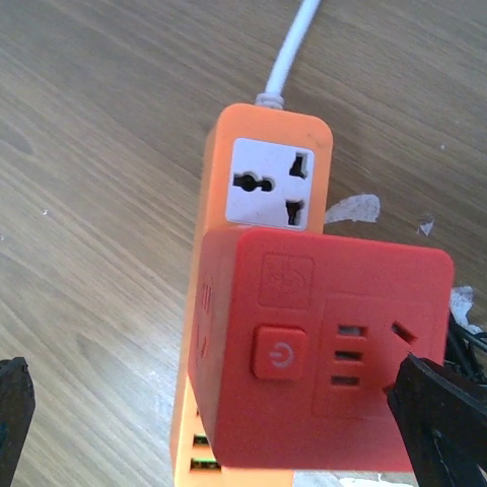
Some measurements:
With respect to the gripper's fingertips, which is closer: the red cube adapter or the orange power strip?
The red cube adapter
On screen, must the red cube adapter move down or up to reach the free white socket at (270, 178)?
Up
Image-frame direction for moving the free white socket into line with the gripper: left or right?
Left
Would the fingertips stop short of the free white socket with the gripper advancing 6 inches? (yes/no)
No
